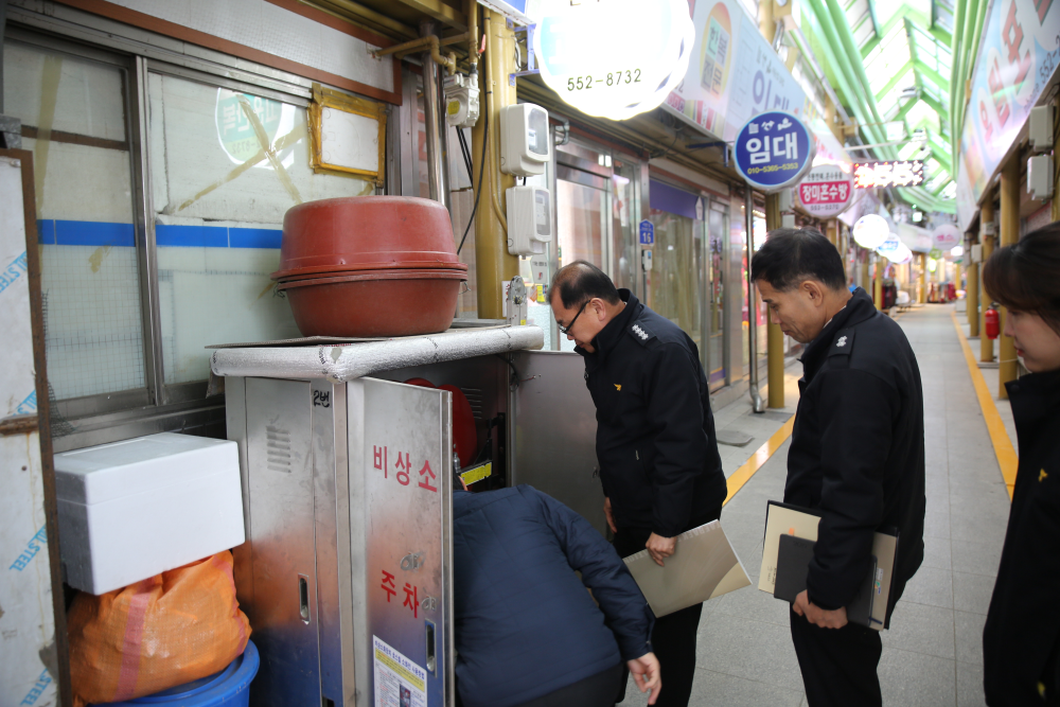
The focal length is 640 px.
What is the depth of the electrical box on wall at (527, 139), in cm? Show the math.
Endpoints: (524, 103), (524, 176)
Physical span ≈ 39.1 cm
Span in the image = 176 − 103 = 73 px
Depth = focal length × physical span ÷ span in the image = 640 × 39.1 ÷ 73 = 342.8 cm
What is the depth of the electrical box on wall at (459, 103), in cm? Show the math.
Endpoints: (461, 72), (461, 127)
Physical span ≈ 28.0 cm
Span in the image = 127 − 72 = 55 px
Depth = focal length × physical span ÷ span in the image = 640 × 28.0 ÷ 55 = 325.8 cm
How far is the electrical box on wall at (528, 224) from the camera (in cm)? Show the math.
Endpoints: (526, 185), (529, 255)
Physical span ≈ 38.1 cm
Span in the image = √((529 − 526)² + (255 − 185)²) = 70 px
Depth = focal length × physical span ÷ span in the image = 640 × 38.1 ÷ 70 = 348.3 cm
